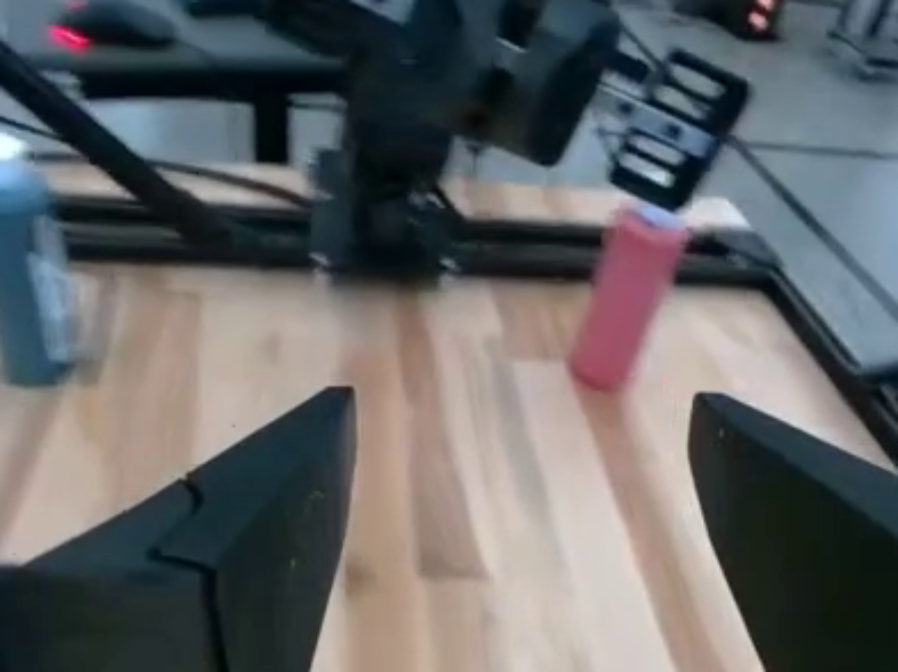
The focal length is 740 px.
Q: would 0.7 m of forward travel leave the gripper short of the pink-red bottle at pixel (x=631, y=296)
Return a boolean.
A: False
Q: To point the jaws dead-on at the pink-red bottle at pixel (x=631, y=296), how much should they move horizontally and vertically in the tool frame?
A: Right by 0.111 m and down by 0.126 m
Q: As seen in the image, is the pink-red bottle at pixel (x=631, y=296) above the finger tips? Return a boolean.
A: True
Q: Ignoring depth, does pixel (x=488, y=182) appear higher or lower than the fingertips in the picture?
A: Higher
